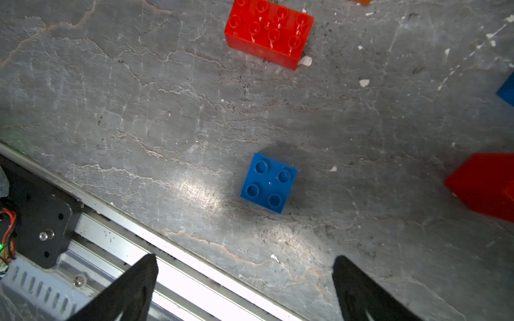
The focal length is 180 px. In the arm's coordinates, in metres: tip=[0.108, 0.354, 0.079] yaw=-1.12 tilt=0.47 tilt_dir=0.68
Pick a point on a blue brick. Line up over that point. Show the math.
Blue brick: at (270, 176)
Going straight down, the gripper lands at: (257, 219)
Error right in the image ≈ 0.012 m
Error up in the image ≈ 0.040 m
Image right, in the arm's axes = (cos(yaw), sin(yaw)) = (cos(-1.12), sin(-1.12)) = (0.436, -0.900)
Image up, in the arm's axes = (-sin(yaw), cos(yaw)) = (0.900, 0.436)
Move = error right × image right + error up × image up = 0.012 × (0.436, -0.900) + 0.040 × (0.900, 0.436) = (0.041, 0.007) m
Goal = tip + move = (0.108, 0.354) + (0.041, 0.007) = (0.149, 0.361) m
Distance to move = √(0.041² + 0.007²) = 0.042 m
Lined up to begin with (within 0.02 m)? 0.042 ≥ 0.02, so no
